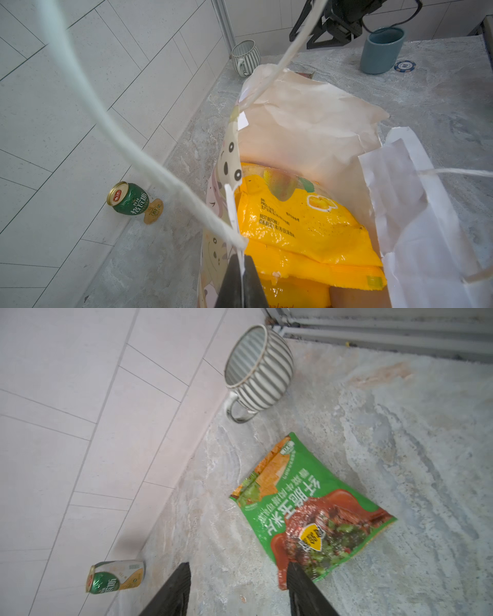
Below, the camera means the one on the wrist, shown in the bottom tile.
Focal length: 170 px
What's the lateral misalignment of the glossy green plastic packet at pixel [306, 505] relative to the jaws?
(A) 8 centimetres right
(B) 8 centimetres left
A

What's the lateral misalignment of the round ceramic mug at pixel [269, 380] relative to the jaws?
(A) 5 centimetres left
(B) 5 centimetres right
B

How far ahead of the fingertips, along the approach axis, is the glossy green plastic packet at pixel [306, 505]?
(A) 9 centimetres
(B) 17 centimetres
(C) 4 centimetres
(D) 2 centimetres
A

